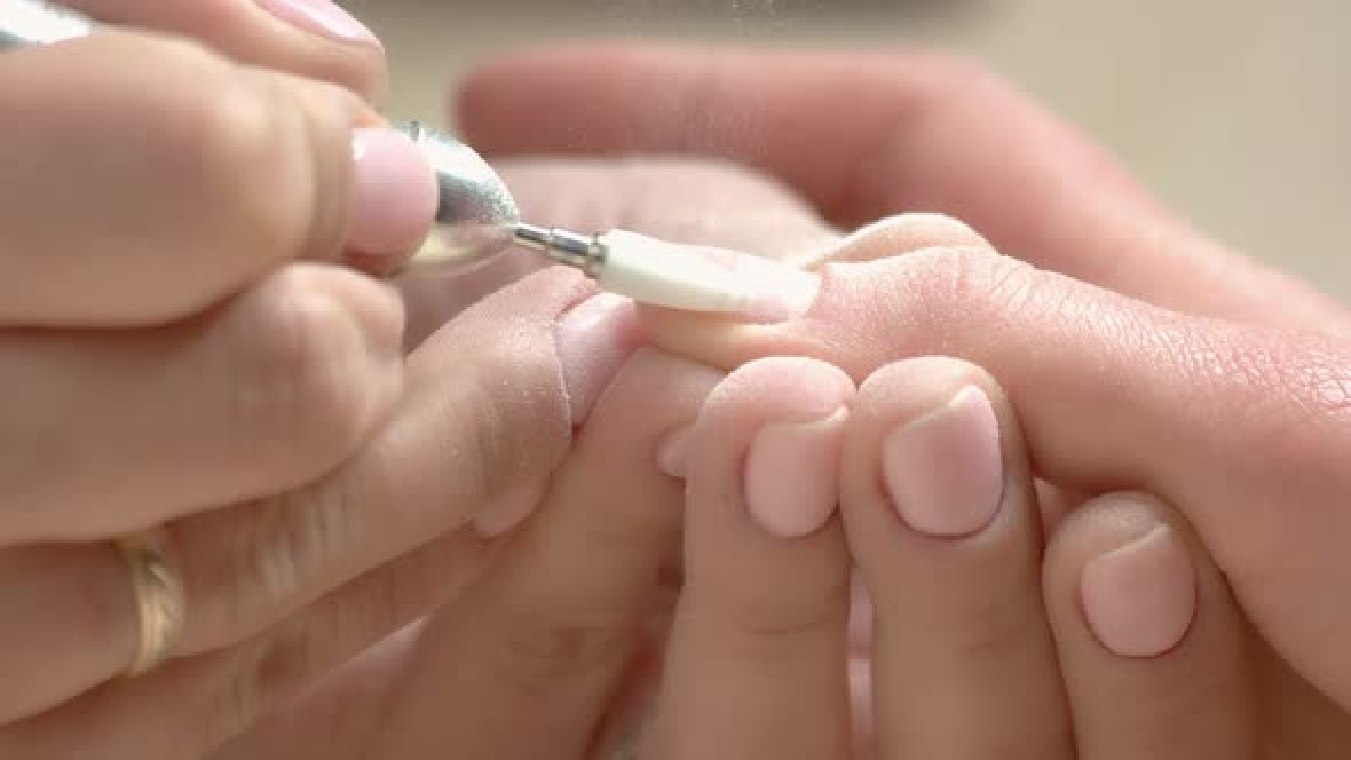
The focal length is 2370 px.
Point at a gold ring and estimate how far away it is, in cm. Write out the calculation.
Position in the image: (154, 598)
Edges: (149, 532), (156, 665)
Size in the image = sqrt((156 - 149)^2 + (665 - 532)^2) = 133 px
Physical size: about 1.2 cm
Distance from the camera = focal length * physical size / size in the image = 2370 * 1.2 / 133 = 21.4 cm
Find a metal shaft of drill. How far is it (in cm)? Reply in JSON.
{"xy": [564, 246], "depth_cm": 22.4}
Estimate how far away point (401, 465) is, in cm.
22.3
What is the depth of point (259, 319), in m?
0.20
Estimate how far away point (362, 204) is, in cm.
20.6
